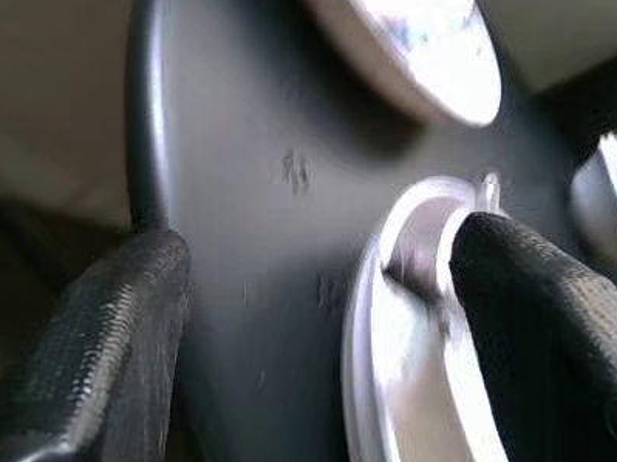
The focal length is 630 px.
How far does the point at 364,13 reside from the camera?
0.935 ft

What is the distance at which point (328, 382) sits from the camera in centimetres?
21.2

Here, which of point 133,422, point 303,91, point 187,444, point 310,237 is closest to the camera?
point 133,422

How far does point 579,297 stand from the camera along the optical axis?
7.2cm

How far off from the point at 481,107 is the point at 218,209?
22.7cm

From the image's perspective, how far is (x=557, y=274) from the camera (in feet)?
0.249

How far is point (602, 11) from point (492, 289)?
845mm

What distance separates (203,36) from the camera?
24.1 centimetres

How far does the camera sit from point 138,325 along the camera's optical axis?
6.9 cm

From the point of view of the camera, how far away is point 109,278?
75mm

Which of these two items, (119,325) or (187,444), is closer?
(119,325)

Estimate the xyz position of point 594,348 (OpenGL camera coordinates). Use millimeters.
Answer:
(29, -12, -66)

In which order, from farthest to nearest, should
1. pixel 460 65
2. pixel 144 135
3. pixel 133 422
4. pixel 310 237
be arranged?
pixel 460 65 → pixel 310 237 → pixel 144 135 → pixel 133 422

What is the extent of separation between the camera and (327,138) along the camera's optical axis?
0.282 metres

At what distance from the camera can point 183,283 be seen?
100 mm

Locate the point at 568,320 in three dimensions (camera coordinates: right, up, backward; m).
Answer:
(0.028, -0.010, -0.070)

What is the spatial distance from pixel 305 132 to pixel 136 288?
0.203 meters

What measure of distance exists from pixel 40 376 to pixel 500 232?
0.064 metres

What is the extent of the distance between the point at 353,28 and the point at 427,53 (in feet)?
0.330

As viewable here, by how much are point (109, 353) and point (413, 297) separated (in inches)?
6.65

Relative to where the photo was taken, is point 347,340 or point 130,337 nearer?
point 130,337

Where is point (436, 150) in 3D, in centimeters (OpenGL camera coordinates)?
(7.6, 4.8, -37.5)

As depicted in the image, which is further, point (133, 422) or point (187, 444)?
point (187, 444)
